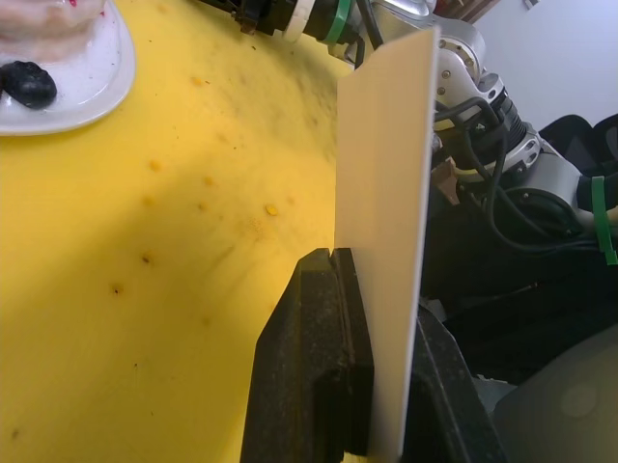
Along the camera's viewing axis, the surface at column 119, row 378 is eleven centimetres out.
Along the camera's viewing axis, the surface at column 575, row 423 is eighteen centimetres out.
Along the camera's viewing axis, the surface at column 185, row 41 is twenty-one centimetres out.
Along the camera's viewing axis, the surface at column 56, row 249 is eleven centimetres out.
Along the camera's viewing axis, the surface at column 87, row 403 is ten centimetres out.
